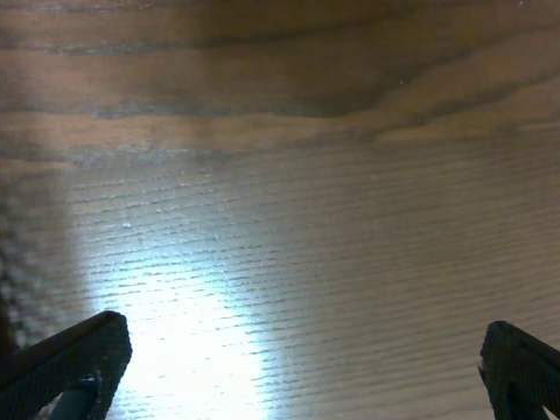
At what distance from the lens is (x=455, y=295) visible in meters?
0.203

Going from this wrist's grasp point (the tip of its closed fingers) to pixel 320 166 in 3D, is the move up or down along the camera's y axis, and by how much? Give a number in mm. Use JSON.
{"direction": "up", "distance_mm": 56}

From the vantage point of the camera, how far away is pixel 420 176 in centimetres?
18.8

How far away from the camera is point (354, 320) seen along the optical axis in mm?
201

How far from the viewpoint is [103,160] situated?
173 mm

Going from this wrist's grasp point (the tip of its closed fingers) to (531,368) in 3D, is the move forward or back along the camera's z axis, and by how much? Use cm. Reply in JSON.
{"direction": "back", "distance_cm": 2.2}

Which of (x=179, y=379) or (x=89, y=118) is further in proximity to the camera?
(x=179, y=379)

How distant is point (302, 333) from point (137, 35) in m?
0.161

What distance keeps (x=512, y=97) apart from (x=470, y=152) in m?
0.034

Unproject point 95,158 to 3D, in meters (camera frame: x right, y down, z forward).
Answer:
(-0.082, -0.023, 0.173)

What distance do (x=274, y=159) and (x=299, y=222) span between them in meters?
0.033

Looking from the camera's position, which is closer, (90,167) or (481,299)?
(90,167)

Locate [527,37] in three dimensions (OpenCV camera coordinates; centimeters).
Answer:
(12.2, -8.5, 17.8)

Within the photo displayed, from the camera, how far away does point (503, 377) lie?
0.083m

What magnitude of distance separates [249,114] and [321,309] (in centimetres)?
10.5

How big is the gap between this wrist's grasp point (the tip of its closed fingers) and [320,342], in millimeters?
114

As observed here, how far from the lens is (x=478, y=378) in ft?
0.710

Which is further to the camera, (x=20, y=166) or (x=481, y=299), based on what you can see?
(x=481, y=299)

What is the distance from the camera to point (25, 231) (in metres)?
0.176

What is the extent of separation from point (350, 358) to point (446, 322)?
57mm

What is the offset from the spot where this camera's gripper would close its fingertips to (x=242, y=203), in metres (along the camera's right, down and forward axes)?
(-0.023, -0.037, 0.088)

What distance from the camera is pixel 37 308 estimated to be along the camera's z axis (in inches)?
7.26

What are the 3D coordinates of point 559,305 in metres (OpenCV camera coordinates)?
(0.164, 0.056, 0.211)

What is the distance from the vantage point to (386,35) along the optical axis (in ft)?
0.564

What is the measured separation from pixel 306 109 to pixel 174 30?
0.066 meters
